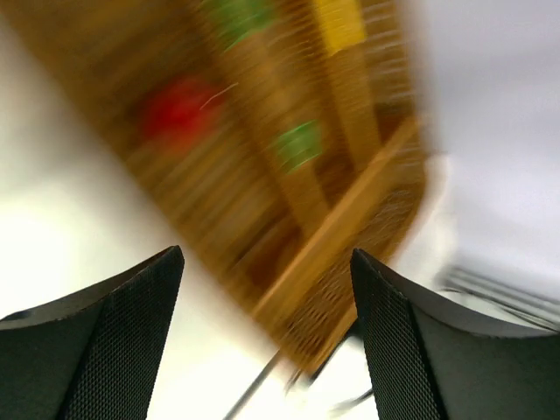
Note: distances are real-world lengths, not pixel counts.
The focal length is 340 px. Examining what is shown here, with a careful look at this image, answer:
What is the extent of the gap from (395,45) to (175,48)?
0.704ft

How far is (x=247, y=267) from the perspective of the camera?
0.933 ft

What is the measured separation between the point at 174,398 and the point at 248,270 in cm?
13.7

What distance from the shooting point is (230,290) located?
0.764 feet

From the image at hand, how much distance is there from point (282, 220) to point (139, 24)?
18.2 cm

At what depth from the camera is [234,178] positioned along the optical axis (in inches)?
10.83

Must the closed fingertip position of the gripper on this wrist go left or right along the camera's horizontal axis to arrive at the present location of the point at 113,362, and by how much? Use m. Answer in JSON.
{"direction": "left", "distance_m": 0.038}

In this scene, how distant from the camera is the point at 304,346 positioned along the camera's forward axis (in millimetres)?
332

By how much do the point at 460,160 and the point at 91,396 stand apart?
561 mm

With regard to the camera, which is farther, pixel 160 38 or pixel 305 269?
pixel 305 269

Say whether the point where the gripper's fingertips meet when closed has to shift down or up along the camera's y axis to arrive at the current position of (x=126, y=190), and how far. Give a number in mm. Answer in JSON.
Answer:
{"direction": "up", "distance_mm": 33}

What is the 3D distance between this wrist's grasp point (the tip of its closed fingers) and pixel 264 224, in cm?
15.7

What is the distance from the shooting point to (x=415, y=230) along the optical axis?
52.6 cm

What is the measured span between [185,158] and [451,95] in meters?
0.39

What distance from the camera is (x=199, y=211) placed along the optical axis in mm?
261

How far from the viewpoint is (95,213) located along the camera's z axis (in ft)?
0.73

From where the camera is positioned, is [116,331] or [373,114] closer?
[116,331]

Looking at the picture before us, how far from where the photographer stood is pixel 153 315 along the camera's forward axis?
0.12 meters

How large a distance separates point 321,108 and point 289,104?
40mm

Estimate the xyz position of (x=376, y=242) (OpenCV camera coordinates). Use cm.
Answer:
(11.5, 3.6, 40.2)

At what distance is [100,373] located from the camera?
0.08 metres

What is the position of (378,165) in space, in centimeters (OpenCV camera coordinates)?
(9.3, -4.3, 32.0)

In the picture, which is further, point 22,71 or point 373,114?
point 373,114

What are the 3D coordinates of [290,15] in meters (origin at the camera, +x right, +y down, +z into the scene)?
(0.009, -0.153, 0.264)

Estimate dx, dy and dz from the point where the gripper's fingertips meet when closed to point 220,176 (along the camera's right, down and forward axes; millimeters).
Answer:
(-40, -46, 117)

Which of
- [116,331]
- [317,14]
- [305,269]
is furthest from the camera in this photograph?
[305,269]

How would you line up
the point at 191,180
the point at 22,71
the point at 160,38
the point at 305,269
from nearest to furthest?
the point at 22,71
the point at 160,38
the point at 191,180
the point at 305,269
